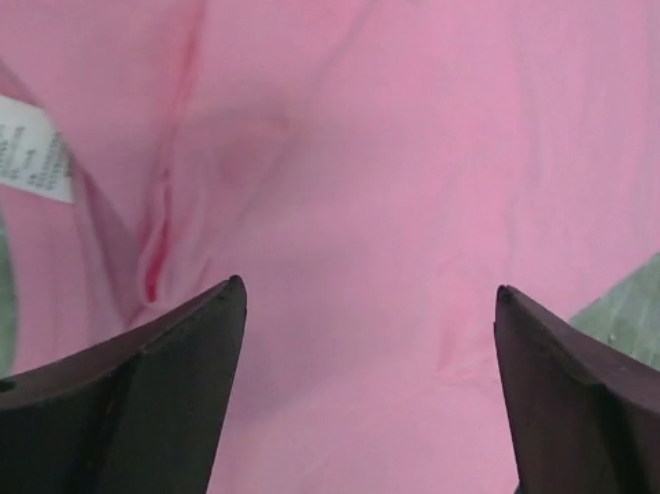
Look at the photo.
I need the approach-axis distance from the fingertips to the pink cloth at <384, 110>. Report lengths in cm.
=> Roughly 15.4 cm.
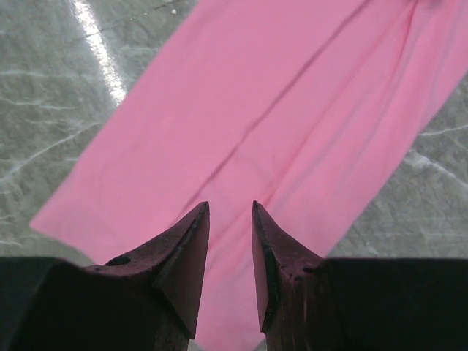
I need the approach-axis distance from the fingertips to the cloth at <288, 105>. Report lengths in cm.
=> Roughly 14.4 cm.
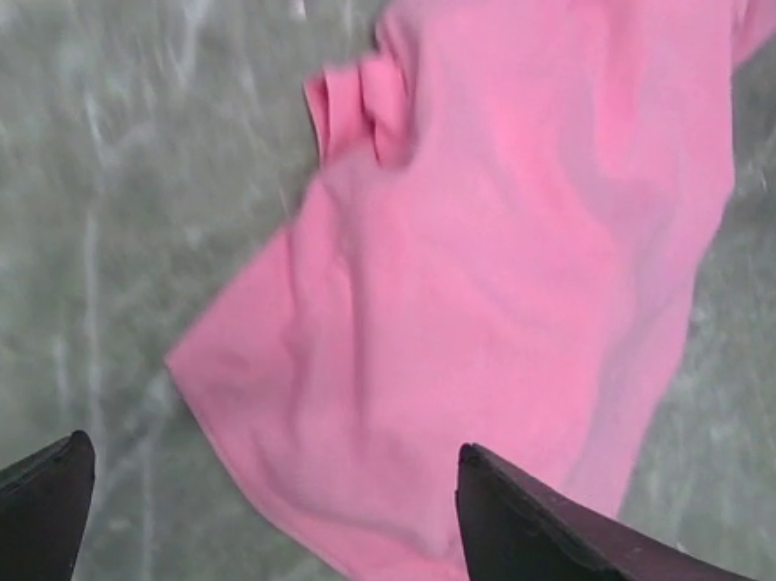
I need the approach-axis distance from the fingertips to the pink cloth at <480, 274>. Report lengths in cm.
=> Roughly 14.1 cm.
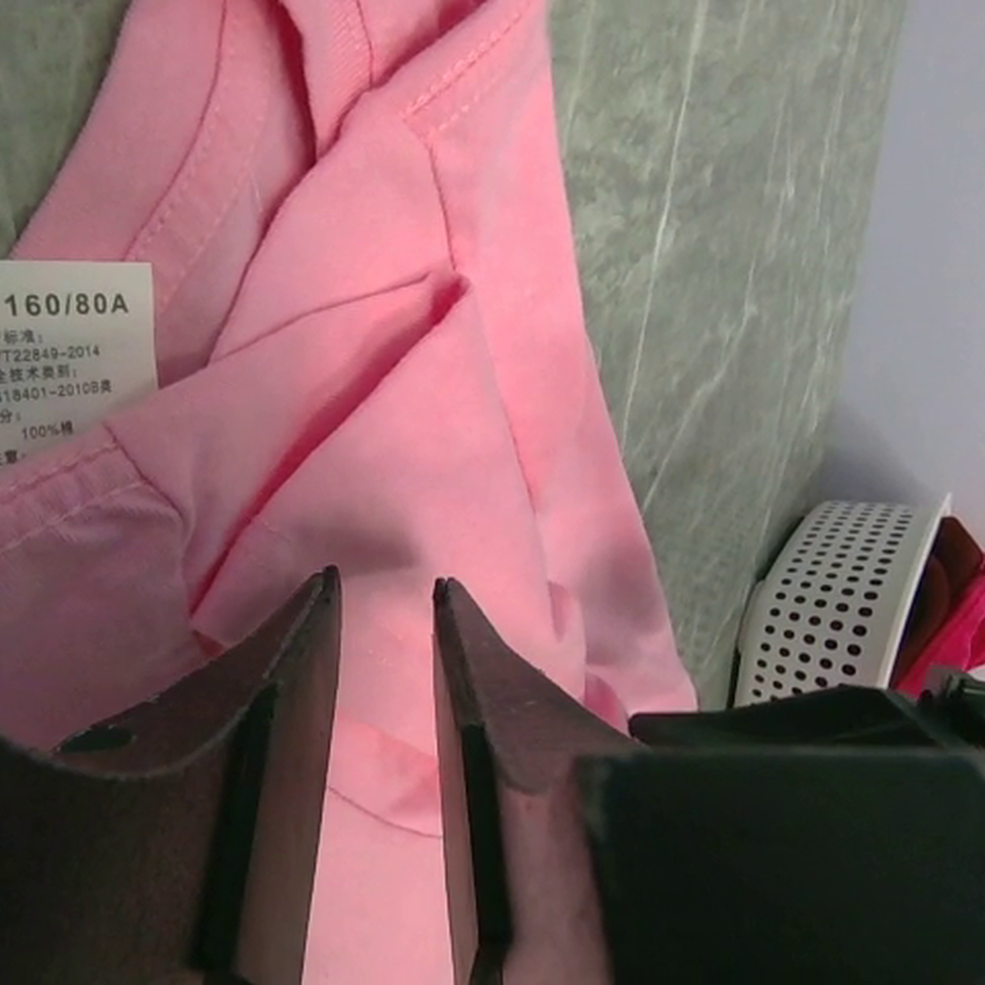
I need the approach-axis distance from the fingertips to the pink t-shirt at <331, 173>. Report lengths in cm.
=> Roughly 5.1 cm.
